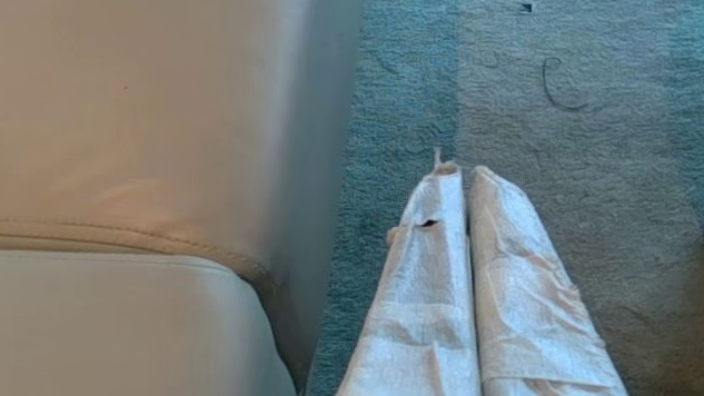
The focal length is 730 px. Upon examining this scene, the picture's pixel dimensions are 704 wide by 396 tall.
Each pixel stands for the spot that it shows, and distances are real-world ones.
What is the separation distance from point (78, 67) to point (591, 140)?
0.672m

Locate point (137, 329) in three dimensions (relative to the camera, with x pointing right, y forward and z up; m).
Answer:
(-0.095, 0.324, -0.059)

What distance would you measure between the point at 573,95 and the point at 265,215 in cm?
67.9

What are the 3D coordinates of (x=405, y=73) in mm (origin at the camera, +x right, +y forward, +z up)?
(73, 984, 166)

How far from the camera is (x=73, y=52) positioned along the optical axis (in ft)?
1.335

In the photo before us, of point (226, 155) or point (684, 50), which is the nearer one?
point (226, 155)

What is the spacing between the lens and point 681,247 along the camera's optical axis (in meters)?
0.810

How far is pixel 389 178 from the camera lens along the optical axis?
2.915 feet

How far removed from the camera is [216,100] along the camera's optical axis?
1.296ft

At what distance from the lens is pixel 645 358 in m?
0.739

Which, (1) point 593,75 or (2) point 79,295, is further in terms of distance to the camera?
(1) point 593,75

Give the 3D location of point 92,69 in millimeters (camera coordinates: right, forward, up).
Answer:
(-140, 402, 69)

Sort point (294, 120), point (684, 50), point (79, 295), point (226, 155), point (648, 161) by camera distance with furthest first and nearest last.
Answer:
point (684, 50), point (648, 161), point (294, 120), point (226, 155), point (79, 295)

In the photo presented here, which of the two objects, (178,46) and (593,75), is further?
(593,75)

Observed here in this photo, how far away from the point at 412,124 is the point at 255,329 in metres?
0.619

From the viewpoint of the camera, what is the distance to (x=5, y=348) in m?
0.319

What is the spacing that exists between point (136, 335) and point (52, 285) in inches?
1.97

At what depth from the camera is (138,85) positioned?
1.302 ft

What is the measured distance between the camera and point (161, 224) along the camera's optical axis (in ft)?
1.172

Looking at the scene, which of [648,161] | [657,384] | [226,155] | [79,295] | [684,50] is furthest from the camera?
[684,50]

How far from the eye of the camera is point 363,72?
0.989m

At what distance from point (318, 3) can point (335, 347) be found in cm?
40.0

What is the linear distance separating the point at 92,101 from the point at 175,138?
0.051 metres
